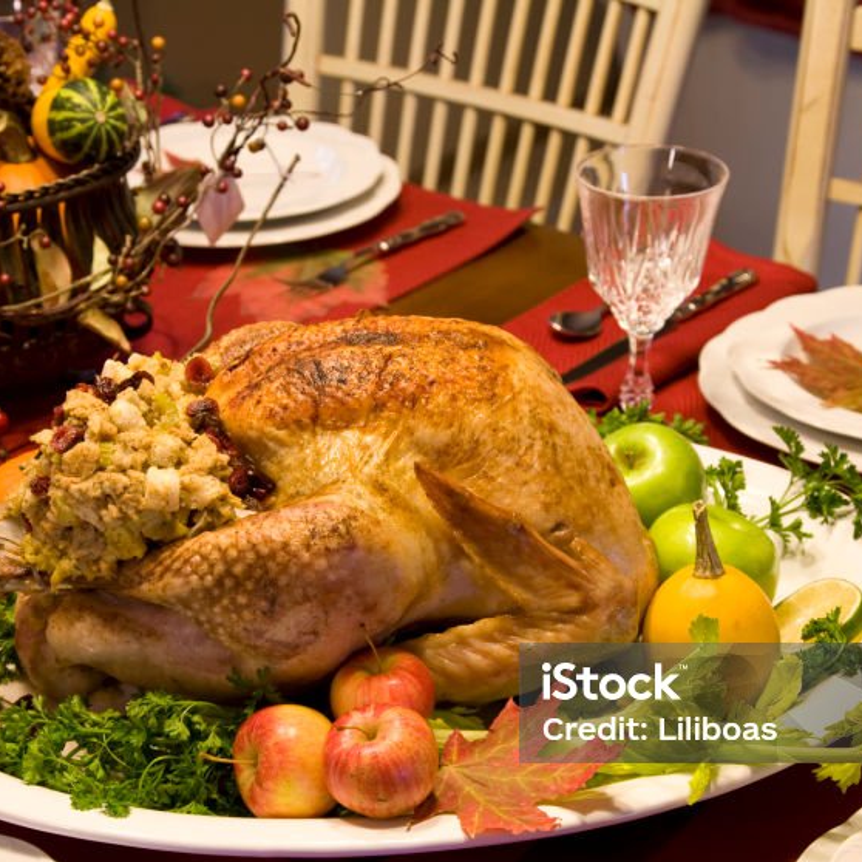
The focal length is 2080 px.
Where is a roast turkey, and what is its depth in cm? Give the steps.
Location: (365, 526)
Endpoints: (19, 615), (612, 464)
Size in the image = √((612 − 19)² + (615 − 464)²) = 612 px
Real size ≈ 26.5 cm
Depth = focal length × real size ÷ size in the image = 2080 × 26.5 ÷ 612 = 90.1 cm
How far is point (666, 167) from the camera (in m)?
1.19
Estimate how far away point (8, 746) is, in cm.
86.9
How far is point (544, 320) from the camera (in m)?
1.28
